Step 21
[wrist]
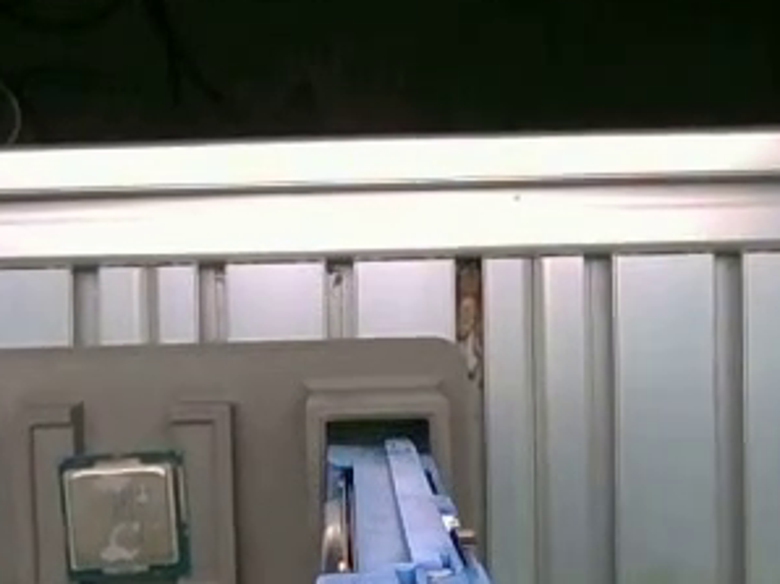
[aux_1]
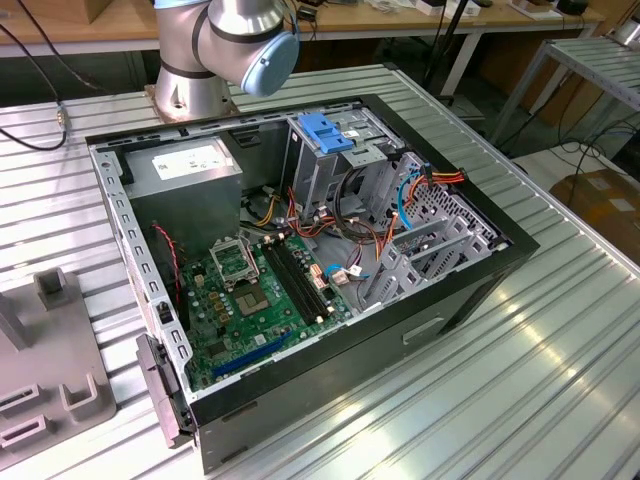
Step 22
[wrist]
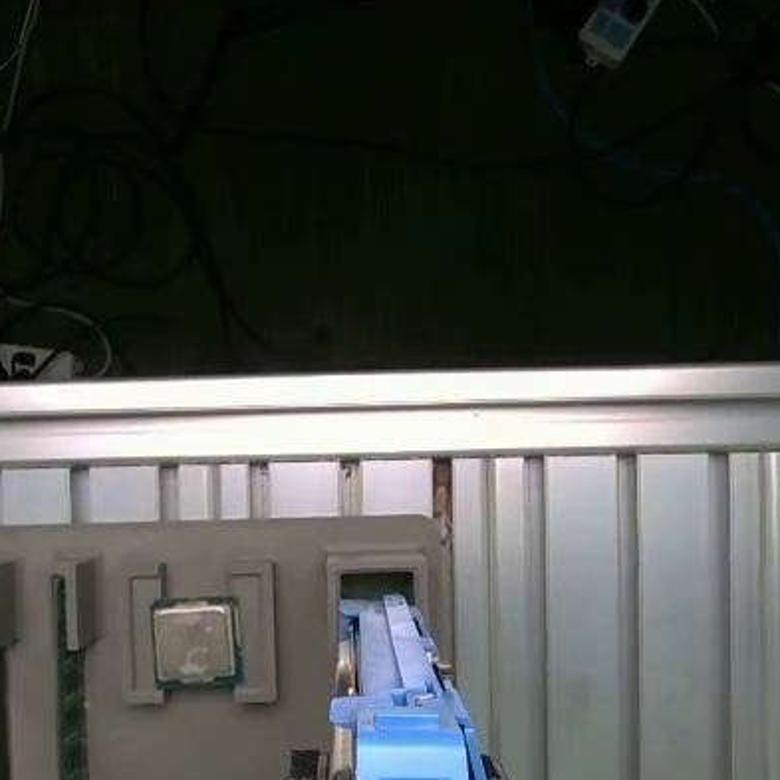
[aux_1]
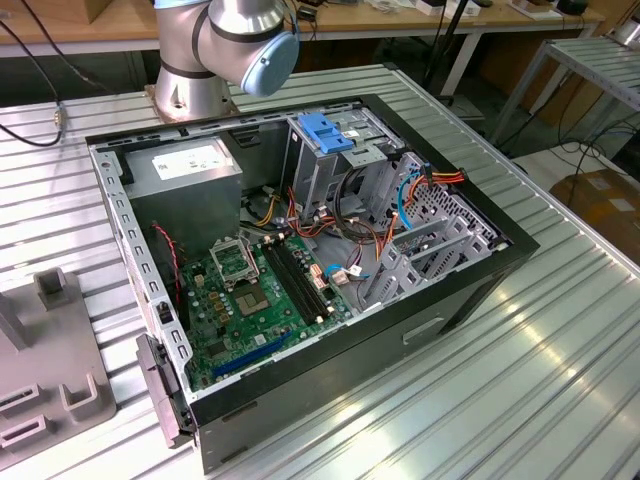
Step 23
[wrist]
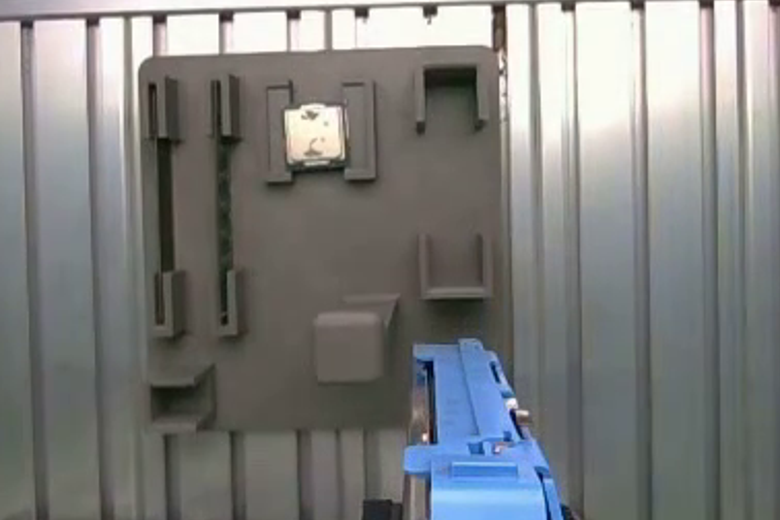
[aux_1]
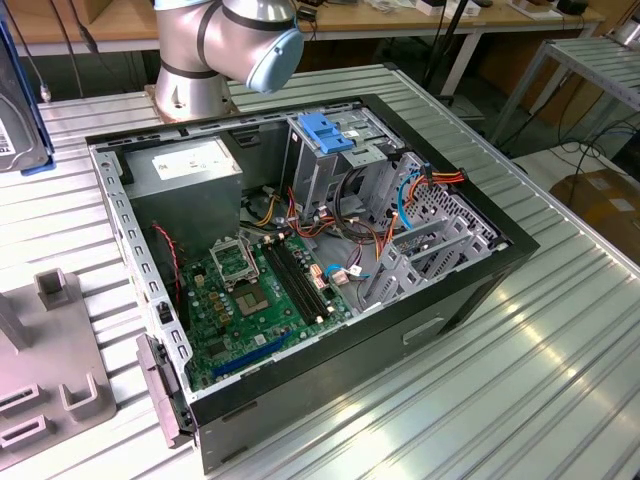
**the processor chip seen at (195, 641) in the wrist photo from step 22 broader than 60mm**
No

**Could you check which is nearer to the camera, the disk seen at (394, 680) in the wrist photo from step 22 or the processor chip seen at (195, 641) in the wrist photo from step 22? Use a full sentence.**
Between the disk seen at (394, 680) in the wrist photo from step 22 and the processor chip seen at (195, 641) in the wrist photo from step 22, the lens is nearest to the disk.

